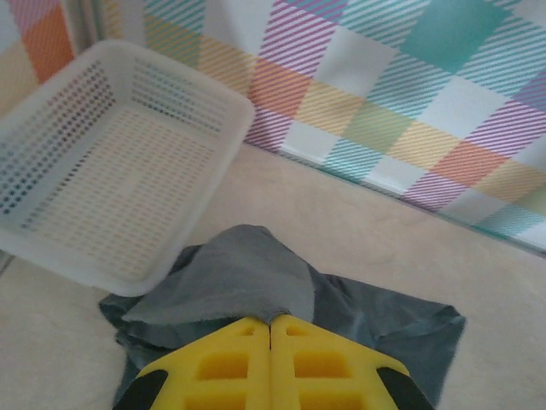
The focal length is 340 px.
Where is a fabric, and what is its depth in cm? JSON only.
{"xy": [415, 330], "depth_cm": 51.7}
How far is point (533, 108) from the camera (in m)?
0.464
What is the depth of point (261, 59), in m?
0.498
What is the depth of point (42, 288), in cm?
41.6
